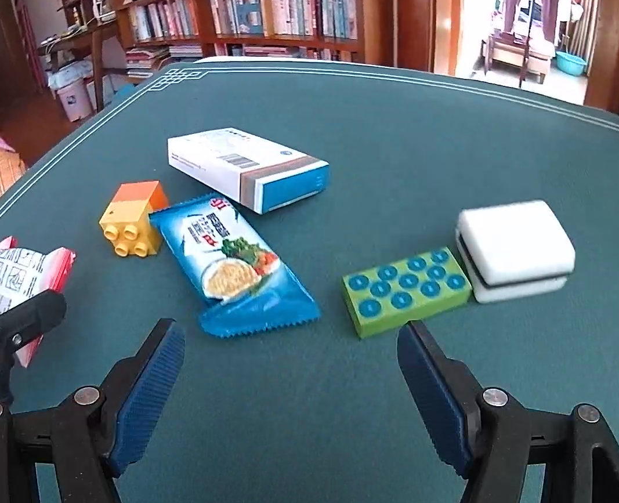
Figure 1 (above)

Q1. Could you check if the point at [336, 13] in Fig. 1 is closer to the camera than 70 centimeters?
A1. No.

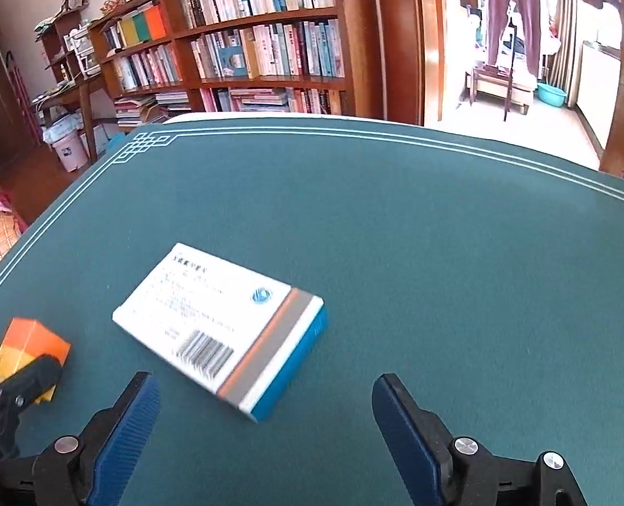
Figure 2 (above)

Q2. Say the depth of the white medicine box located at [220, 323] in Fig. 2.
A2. The depth is 15.2 centimeters.

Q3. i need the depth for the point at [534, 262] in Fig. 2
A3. Depth: 18.1 centimeters.

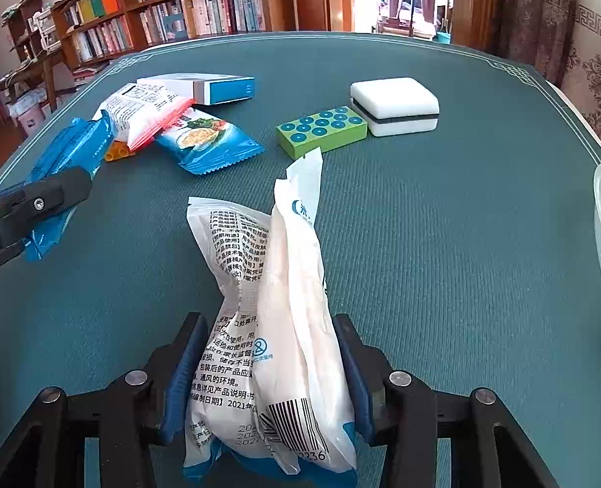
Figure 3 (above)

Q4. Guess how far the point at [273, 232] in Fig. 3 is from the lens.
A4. The camera is 11.0 centimeters from the point at [273, 232] in Fig. 3.

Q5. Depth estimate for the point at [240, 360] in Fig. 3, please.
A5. Maybe 8.6 centimeters.

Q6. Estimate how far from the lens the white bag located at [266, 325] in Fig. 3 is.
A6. 8.8 centimeters or so.

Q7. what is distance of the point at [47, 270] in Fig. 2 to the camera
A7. Estimated at 23.1 centimeters.

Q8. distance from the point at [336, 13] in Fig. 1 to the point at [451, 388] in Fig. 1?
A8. Around 125.2 centimeters, point to point.

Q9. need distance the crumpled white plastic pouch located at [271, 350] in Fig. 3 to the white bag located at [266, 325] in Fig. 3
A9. Roughly 0.8 centimeters in a straight line.

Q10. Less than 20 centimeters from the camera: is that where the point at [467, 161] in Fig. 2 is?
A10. No.

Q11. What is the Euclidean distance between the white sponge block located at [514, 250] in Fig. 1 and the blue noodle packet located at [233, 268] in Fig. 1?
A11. The distance is about 14.2 centimeters.

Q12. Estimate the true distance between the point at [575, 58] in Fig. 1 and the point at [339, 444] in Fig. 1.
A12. It comes to 404.7 centimeters.

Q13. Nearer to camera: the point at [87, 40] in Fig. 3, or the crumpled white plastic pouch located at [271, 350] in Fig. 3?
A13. The nearer one is the crumpled white plastic pouch located at [271, 350] in Fig. 3.

